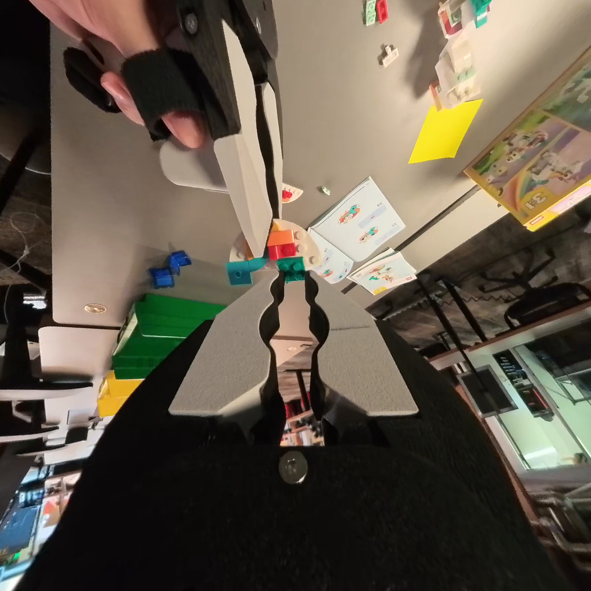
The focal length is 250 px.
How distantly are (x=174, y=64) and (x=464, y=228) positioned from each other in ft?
2.12

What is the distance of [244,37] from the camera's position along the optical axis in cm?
12.6

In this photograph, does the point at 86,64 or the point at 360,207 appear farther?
the point at 360,207

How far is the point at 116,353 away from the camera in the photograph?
0.56 metres

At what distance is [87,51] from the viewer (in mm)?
138

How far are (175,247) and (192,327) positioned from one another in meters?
0.17

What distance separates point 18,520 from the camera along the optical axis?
11.649 ft

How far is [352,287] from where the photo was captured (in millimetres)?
677

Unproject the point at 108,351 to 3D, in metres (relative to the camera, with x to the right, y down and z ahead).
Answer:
(-0.486, 0.147, 0.645)

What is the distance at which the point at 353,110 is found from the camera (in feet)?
1.00

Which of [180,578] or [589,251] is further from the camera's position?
[589,251]

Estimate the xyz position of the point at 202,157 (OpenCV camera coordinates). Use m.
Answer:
(-0.050, -0.074, 0.132)

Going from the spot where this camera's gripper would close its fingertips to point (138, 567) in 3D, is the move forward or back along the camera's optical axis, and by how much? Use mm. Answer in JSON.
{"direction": "back", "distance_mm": 115}

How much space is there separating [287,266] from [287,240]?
1.6 centimetres

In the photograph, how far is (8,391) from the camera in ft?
2.06

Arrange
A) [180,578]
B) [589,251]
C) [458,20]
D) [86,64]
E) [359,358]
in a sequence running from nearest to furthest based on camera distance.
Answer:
[180,578], [359,358], [86,64], [458,20], [589,251]

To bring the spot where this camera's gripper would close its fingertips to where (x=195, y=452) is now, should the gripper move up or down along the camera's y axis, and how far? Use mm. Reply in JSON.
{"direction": "down", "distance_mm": 47}

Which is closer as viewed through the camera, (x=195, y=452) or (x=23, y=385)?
(x=195, y=452)

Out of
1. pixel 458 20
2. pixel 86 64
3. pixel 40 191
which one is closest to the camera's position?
pixel 86 64

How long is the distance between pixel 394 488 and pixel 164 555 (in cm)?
4.1

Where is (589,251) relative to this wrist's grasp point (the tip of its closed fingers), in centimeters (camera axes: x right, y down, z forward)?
(316.5, -46.2, 251.7)

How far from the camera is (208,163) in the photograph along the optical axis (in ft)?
0.43

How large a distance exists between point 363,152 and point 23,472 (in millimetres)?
2380

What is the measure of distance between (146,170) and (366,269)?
18.88 inches

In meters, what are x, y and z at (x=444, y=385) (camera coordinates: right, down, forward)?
(0.043, 0.026, 0.071)

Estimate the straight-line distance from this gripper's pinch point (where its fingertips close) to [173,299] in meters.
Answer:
0.45

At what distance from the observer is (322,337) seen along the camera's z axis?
104 millimetres
